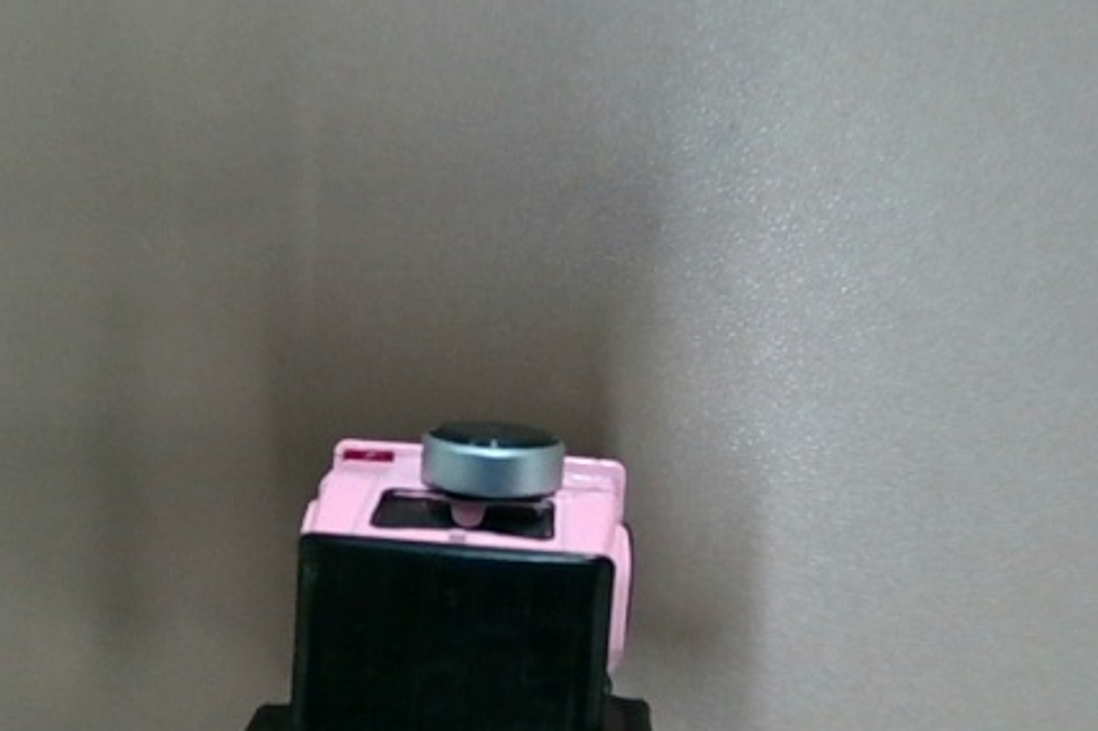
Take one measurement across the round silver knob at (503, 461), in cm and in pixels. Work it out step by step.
Physical size ≈ 2.0 cm
Opposite edges: (422, 461), (563, 461)
Apparent size = 563 − 422 = 141 px
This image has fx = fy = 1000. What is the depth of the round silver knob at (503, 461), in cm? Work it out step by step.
Distance = focal length × physical size ÷ apparent size = 1000 × 2.0 ÷ 141 = 14.2 cm
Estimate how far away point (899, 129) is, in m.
0.165
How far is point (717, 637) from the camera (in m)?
0.177
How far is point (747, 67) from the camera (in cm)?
16.6
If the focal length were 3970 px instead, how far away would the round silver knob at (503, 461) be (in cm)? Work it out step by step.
Distance = focal length × physical size ÷ apparent size = 3970 × 2.0 ÷ 141 = 56.3 cm
